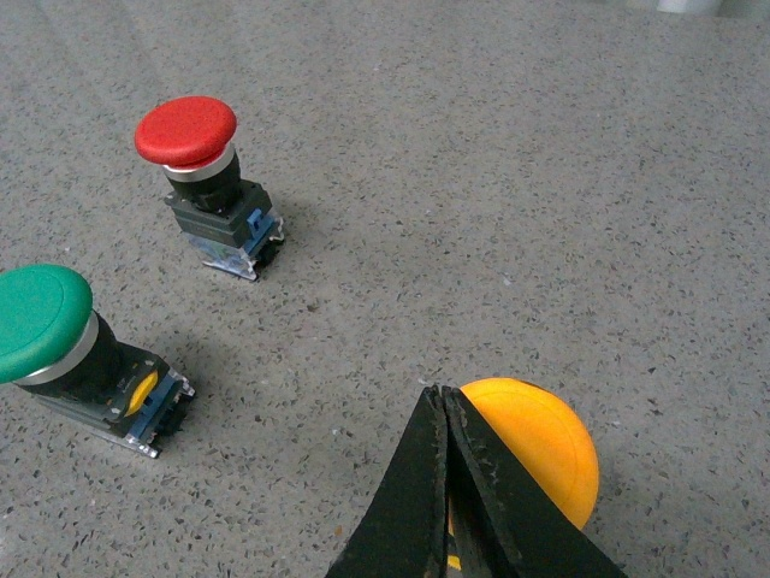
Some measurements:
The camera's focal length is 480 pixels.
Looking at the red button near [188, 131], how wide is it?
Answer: I'd say 3.6 cm.
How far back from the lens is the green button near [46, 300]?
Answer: Around 13.3 cm.
